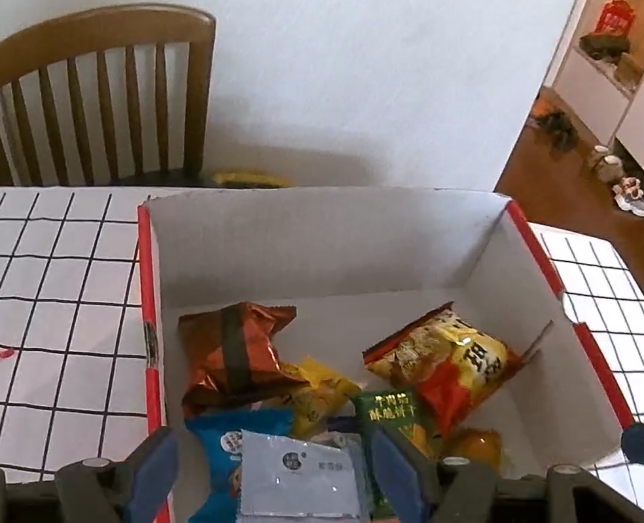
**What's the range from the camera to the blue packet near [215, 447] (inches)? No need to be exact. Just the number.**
11

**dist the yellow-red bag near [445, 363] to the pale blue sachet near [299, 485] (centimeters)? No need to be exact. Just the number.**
13

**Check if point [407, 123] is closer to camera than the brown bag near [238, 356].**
no

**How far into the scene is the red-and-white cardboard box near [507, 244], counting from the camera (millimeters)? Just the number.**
388

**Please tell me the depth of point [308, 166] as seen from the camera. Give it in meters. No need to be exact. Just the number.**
1.26

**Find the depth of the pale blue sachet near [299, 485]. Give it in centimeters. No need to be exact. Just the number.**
27

